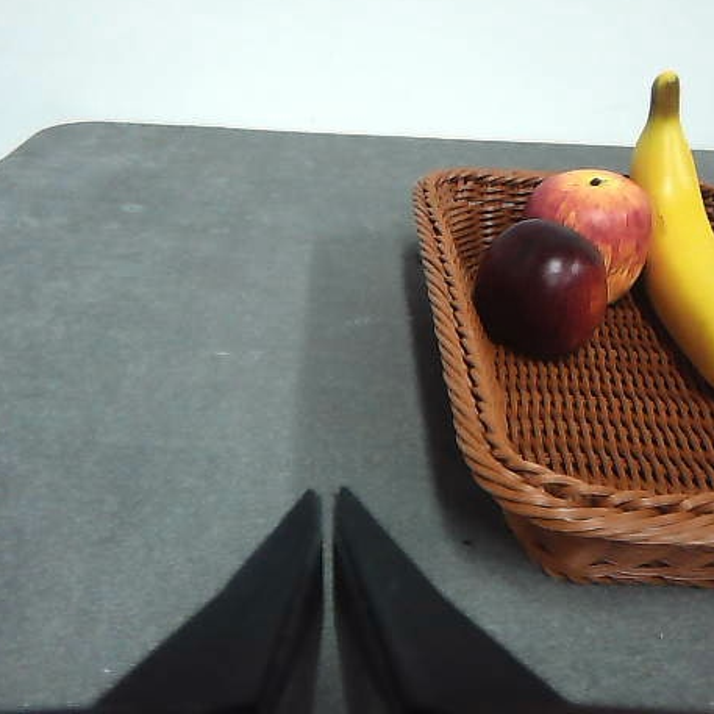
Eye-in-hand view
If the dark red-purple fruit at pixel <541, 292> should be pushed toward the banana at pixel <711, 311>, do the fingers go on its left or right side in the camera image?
left
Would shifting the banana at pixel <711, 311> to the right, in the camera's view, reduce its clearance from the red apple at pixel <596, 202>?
no
